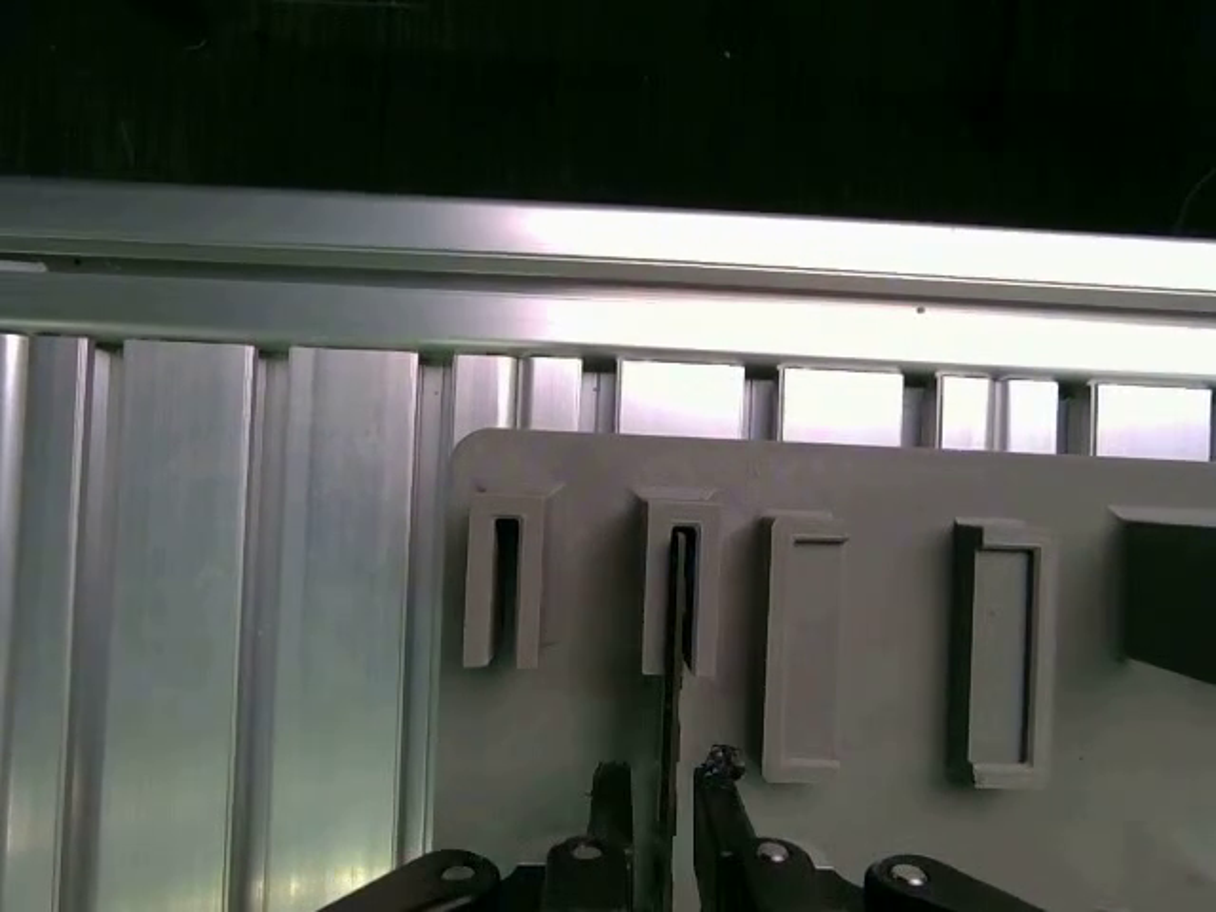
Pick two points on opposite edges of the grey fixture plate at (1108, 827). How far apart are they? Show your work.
Actual size ≈ 9.7 cm
Edges: (824, 856), (843, 446)
Size in the image = √((843 − 824)² + (856 − 446)²) = 410 px
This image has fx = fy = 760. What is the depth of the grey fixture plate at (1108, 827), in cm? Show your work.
Distance = focal length × actual size / size in the image = 760 × 9.7 / 410 = 18.0 cm
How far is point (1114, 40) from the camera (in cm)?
100.9
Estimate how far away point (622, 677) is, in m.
0.176
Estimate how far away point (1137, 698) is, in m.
0.180
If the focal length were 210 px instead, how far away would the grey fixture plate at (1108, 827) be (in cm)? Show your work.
Distance = focal length × actual size / size in the image = 210 × 9.7 / 410 = 5.0 cm
